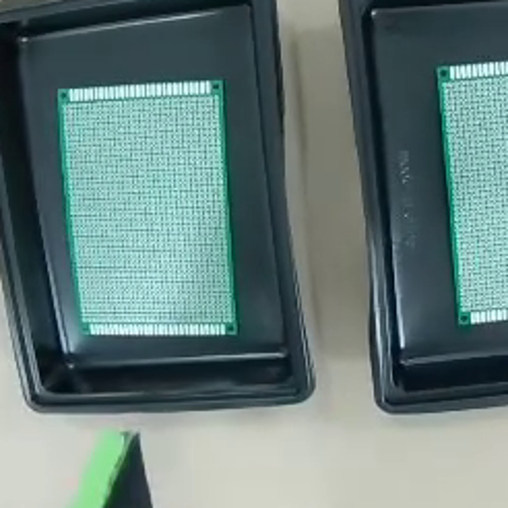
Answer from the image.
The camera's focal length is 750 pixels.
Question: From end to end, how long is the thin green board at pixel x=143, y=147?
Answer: About 11.8cm.

